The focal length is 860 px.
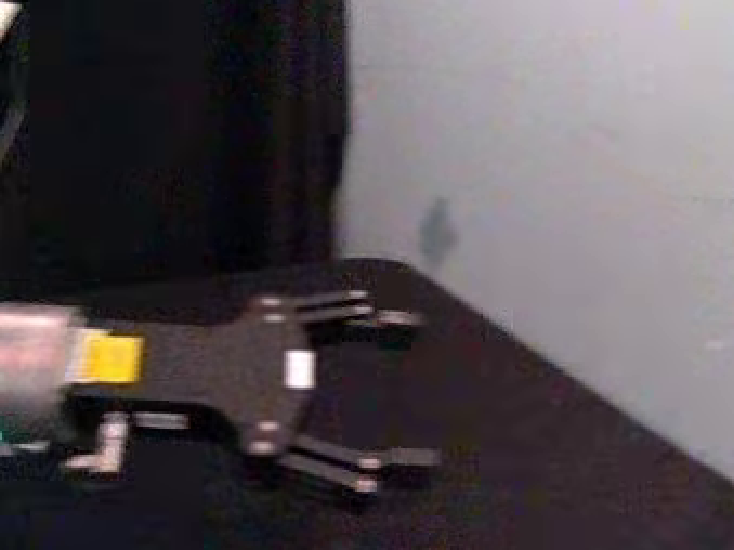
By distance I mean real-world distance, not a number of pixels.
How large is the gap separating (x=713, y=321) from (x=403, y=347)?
23.5cm

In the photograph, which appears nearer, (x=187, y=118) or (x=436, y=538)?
(x=436, y=538)

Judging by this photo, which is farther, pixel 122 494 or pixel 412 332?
pixel 122 494

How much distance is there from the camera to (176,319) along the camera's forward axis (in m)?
0.73

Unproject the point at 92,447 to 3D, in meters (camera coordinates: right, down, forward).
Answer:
(-0.112, 0.070, 0.339)

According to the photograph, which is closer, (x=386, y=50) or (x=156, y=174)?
(x=386, y=50)

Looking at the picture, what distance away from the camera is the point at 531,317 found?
68.7 centimetres

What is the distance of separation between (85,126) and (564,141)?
49.5 centimetres

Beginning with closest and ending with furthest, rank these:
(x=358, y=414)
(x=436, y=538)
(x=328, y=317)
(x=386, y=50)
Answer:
(x=328, y=317) < (x=436, y=538) < (x=358, y=414) < (x=386, y=50)

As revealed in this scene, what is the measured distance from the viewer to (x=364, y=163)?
929 mm

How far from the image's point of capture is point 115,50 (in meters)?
0.86

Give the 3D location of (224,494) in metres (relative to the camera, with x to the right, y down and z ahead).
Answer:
(-0.083, 0.128, 0.485)

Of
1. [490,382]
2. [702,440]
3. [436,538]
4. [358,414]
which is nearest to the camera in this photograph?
[436,538]

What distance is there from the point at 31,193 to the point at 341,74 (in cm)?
34.6

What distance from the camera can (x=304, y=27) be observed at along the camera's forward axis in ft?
2.95

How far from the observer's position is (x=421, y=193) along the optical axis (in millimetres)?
824

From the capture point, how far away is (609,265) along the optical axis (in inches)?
23.54

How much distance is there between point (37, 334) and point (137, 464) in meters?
0.20

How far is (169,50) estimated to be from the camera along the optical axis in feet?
2.91

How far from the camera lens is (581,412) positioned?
1.929ft

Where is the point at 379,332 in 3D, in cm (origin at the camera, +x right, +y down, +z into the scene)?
(0.6, 2.6, 38.0)

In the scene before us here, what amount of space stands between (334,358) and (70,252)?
1.270 ft

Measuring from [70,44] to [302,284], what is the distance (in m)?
0.33
